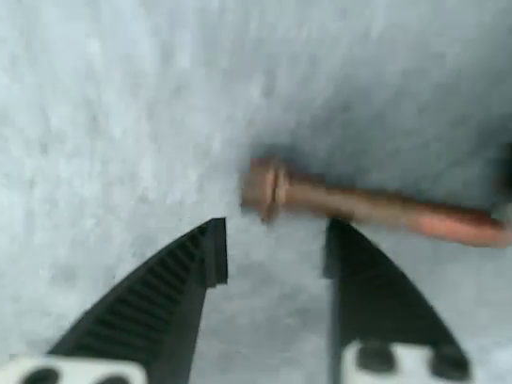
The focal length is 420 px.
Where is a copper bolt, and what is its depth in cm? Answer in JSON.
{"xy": [272, 191], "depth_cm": 12.0}
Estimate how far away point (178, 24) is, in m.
0.102
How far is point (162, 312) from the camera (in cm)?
9.2
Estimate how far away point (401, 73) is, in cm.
10.3
